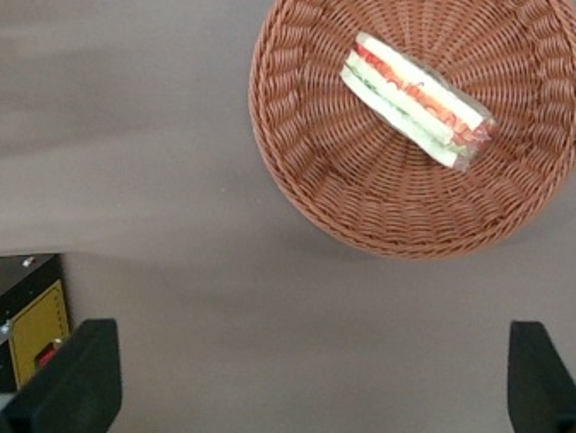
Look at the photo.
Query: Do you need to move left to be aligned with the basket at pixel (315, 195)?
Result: Yep
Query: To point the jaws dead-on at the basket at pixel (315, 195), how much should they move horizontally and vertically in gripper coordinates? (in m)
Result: Left: 0.034 m / down: 0.089 m
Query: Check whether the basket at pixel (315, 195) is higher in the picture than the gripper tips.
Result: Yep
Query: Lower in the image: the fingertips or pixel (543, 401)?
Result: Pixel (543, 401)
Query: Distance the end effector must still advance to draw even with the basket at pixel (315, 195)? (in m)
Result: 0.427 m
